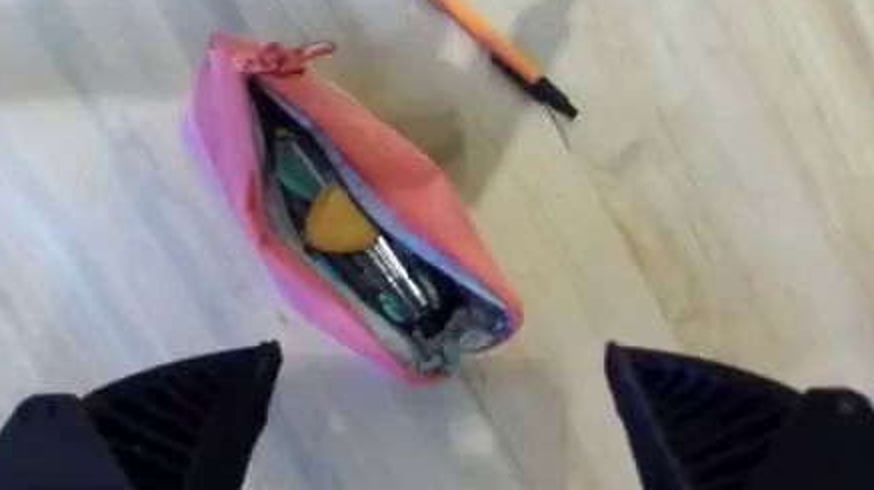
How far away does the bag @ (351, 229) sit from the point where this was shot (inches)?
16.1 inches
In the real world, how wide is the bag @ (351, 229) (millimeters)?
103 millimeters
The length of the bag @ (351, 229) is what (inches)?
8.2 inches
